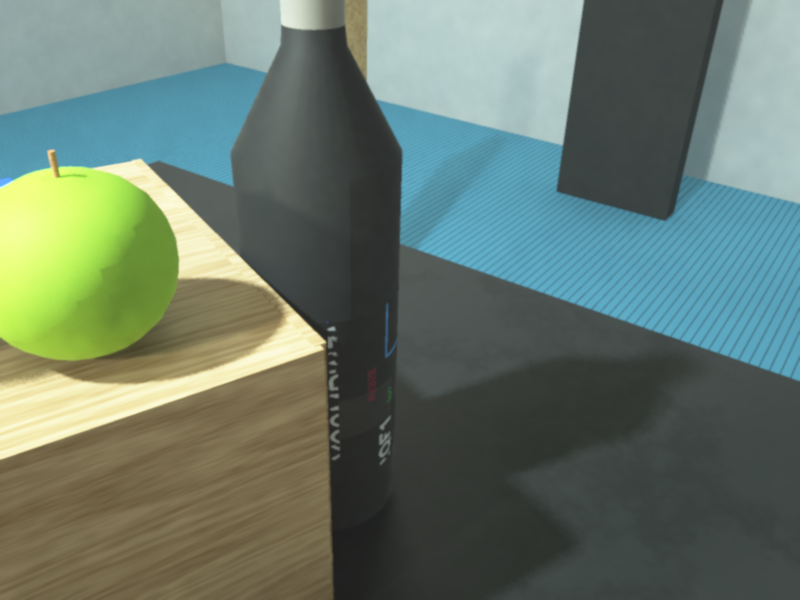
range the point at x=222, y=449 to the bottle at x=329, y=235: 11 centimetres
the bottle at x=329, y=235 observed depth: 36 centimetres
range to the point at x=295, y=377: 31 centimetres
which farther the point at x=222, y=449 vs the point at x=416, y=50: the point at x=416, y=50
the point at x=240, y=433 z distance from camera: 31 centimetres
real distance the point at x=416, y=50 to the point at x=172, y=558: 386 centimetres
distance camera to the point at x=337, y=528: 47 centimetres
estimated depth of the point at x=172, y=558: 32 centimetres
